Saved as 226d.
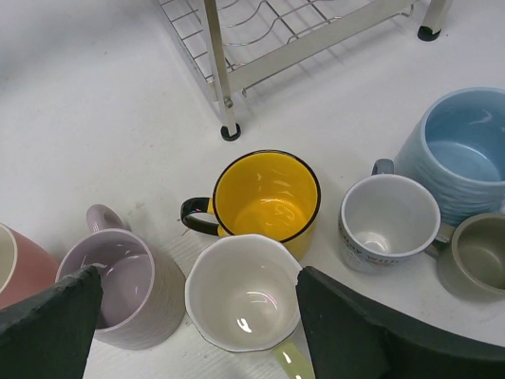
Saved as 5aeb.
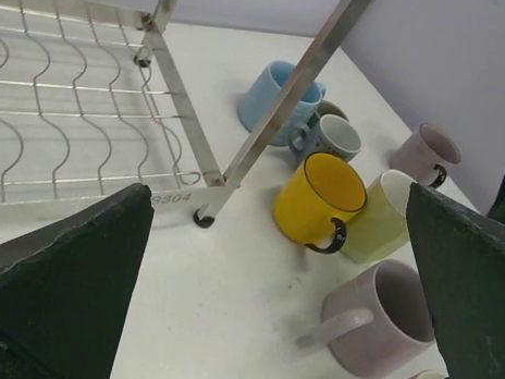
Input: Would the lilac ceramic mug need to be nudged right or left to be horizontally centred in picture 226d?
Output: right
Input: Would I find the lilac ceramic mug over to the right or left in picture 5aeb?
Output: right
